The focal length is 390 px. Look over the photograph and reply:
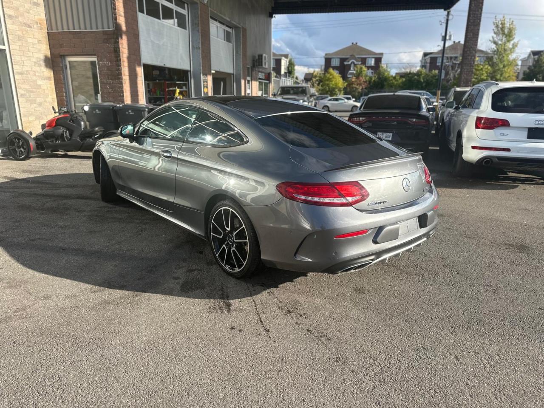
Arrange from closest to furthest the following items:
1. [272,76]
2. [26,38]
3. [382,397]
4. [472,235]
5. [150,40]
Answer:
[382,397], [472,235], [26,38], [150,40], [272,76]

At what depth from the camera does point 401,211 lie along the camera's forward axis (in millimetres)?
3199

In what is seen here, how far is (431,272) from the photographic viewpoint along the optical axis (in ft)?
12.5

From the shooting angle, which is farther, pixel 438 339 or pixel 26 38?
pixel 26 38

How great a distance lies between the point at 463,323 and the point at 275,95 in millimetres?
25245

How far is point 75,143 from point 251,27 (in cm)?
1976

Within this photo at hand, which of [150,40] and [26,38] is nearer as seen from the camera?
[26,38]

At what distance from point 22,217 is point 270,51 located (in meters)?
28.0

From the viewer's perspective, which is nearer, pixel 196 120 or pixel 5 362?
pixel 5 362

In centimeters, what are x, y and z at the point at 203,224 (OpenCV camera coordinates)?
(-66, 20, 379)

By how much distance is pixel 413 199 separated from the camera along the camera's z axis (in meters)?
3.36

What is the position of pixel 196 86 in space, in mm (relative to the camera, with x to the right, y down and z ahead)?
(-3533, -5523, 18422)

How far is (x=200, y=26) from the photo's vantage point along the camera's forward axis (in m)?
17.9

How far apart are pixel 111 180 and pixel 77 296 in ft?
8.34

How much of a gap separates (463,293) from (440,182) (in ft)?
15.3

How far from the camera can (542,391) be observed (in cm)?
225

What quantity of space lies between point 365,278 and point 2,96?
11129 mm

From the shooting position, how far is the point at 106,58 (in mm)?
12297

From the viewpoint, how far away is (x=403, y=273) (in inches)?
148

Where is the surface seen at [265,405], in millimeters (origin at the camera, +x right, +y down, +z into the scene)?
(-36, 1108, 2162)

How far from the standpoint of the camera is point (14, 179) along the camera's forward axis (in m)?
7.27

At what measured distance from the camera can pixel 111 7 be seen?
11945mm

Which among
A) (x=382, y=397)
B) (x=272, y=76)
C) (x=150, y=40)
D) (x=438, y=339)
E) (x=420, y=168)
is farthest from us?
(x=272, y=76)
